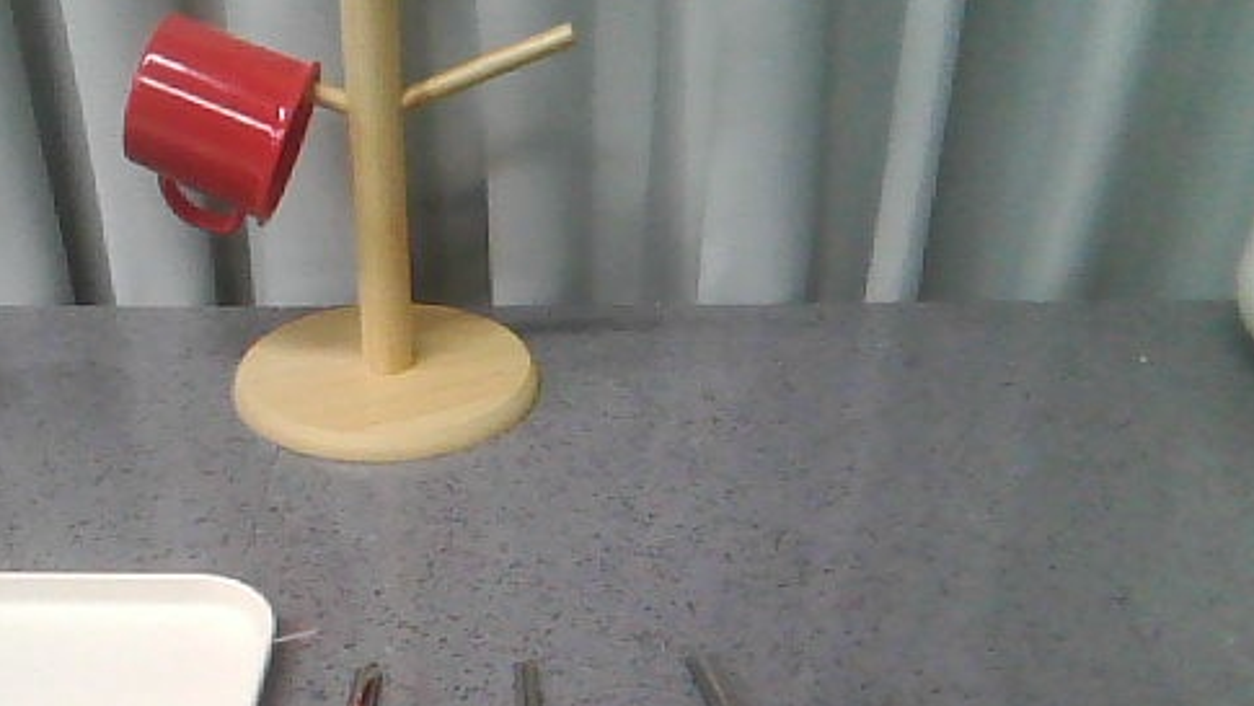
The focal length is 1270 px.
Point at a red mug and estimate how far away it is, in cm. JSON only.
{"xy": [221, 107], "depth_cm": 54.6}
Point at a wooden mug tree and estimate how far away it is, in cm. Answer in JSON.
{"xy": [386, 378], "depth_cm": 61.7}
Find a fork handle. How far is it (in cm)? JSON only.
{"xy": [363, 691], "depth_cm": 44.3}
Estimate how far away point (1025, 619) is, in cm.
46.8
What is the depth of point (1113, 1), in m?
0.625
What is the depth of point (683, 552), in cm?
50.9
